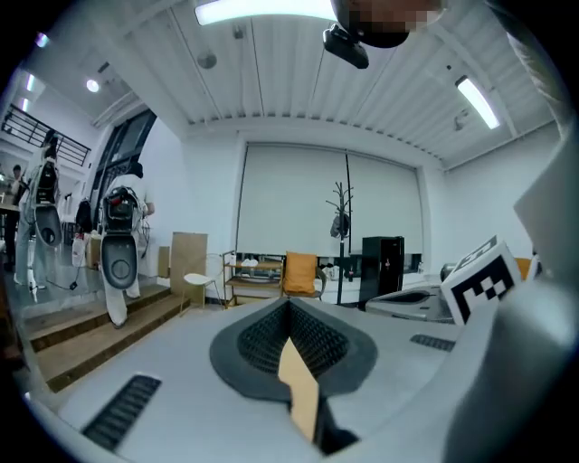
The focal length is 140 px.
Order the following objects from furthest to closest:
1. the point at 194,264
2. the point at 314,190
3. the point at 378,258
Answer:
the point at 314,190 → the point at 194,264 → the point at 378,258

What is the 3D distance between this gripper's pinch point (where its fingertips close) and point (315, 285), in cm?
180.4

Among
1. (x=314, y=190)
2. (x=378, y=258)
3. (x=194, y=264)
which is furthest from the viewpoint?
(x=314, y=190)

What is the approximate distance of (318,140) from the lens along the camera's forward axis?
1.948 meters

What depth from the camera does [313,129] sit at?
5.758ft

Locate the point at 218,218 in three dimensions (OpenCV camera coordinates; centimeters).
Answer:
(-94.8, -17.4, 174.9)

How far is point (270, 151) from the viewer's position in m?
2.053

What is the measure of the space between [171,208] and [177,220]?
0.240 m

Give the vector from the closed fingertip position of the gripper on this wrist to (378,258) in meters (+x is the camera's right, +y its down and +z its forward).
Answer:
(1.064, 0.268, 1.324)

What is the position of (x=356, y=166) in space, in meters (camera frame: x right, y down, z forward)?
(1.181, -1.105, 2.077)

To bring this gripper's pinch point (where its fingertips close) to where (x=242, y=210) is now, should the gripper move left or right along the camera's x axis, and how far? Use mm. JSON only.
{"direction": "left", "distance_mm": 673}

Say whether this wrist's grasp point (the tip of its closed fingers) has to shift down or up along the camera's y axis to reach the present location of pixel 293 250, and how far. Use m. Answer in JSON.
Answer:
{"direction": "down", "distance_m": 0.218}

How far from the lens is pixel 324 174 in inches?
80.62

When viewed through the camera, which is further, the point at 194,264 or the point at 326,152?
the point at 326,152

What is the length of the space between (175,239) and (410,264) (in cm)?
417.6

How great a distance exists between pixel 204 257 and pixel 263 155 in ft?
5.850

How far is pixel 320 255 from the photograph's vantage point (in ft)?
6.371

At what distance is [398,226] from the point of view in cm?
201.0

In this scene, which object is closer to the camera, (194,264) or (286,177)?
(194,264)

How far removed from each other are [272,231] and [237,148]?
54.97 inches

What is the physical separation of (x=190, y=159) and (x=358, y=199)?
2795mm

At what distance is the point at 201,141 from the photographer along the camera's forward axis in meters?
1.825

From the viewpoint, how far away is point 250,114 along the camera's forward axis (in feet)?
5.523

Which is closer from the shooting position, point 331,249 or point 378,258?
point 378,258

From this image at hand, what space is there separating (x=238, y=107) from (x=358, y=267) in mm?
2995

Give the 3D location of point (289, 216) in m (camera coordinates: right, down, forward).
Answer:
(0.029, -0.212, 1.973)

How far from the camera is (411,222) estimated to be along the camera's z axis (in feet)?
6.651
